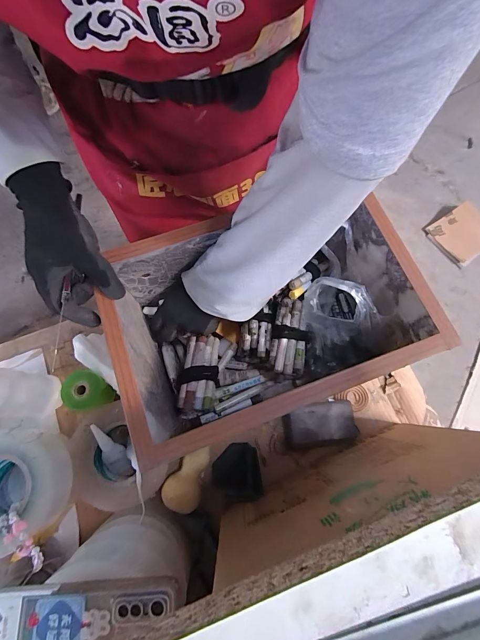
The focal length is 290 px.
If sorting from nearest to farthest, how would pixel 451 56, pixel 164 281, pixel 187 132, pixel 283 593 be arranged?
pixel 283 593 → pixel 451 56 → pixel 187 132 → pixel 164 281

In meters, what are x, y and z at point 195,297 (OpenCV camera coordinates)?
(-0.058, -0.029, 0.383)

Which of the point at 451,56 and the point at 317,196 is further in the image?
the point at 317,196

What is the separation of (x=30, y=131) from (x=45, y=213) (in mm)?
73

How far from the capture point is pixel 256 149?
1.288 feet

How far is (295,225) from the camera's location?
250 mm

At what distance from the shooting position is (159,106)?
0.319m

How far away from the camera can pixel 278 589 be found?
115mm

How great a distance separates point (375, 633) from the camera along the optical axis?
0.352 feet

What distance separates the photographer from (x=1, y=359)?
1.564ft

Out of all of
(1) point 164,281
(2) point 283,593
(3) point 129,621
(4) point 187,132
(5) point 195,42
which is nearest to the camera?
(2) point 283,593

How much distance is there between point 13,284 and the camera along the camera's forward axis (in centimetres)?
118.8

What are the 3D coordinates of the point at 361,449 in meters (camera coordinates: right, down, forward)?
(0.173, 0.184, 0.418)

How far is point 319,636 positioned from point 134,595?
0.234m

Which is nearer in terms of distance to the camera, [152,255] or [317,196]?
[317,196]

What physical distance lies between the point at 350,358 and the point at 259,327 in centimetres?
14.1

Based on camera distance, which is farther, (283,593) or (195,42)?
(195,42)

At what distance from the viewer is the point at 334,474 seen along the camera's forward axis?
0.366 meters

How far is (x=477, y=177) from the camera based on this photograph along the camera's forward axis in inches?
54.49

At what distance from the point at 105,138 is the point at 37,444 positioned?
40.7cm

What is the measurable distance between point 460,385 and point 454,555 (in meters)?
1.245

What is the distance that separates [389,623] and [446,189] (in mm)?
1638

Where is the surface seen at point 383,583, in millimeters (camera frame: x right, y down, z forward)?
(55, 101, 113)
